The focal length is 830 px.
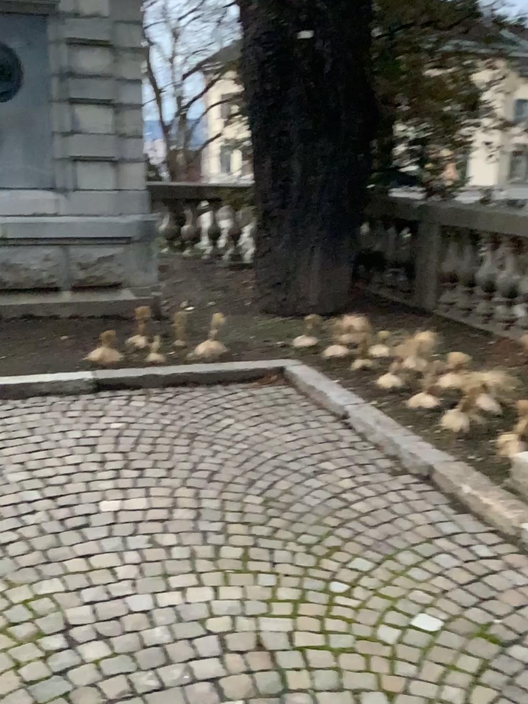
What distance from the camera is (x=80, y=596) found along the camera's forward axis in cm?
275

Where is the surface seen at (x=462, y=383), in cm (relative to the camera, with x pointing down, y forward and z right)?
(17, 445, 107)

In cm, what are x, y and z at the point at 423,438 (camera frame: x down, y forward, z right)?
(44, 417, 80)

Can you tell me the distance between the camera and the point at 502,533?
3.30 m

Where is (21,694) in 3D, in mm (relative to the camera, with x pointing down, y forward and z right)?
(926, 2262, -654)

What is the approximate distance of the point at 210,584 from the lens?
2868 mm

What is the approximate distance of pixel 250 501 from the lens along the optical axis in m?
3.54

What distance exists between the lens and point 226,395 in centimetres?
494

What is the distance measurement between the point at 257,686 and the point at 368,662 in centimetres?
35

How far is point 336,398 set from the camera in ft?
15.6

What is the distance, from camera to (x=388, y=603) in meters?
2.80

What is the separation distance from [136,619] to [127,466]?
1.28m

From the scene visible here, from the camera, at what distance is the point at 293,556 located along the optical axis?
309 cm

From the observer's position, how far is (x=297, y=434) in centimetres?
434
